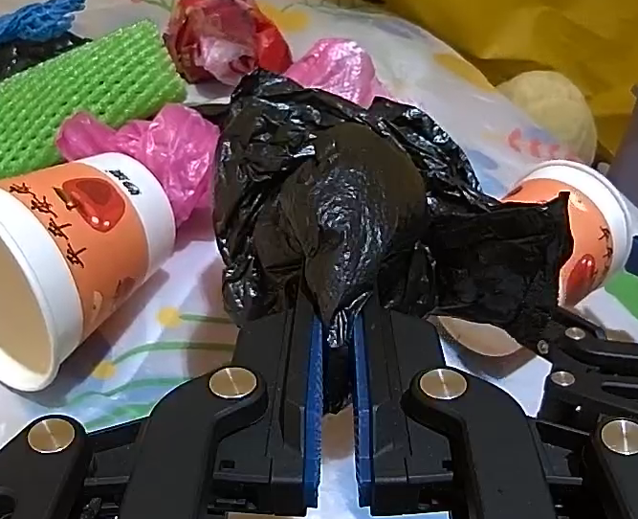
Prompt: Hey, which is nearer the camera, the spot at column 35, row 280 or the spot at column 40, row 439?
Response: the spot at column 40, row 439

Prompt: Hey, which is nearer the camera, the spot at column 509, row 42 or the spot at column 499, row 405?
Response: the spot at column 499, row 405

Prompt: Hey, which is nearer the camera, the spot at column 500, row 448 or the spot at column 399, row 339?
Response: the spot at column 500, row 448

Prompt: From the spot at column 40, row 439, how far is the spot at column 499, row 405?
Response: approx. 63 millimeters

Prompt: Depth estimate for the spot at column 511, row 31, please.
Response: approx. 649 millimeters

